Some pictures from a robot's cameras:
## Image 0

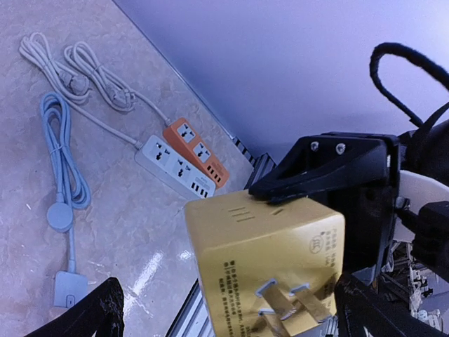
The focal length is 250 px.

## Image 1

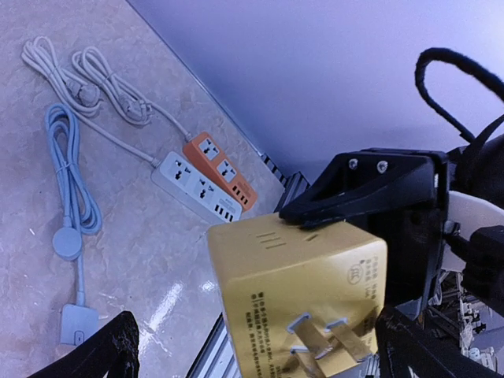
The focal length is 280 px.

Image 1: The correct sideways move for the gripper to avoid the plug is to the right.
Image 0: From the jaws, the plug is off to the left as seen in the photo.
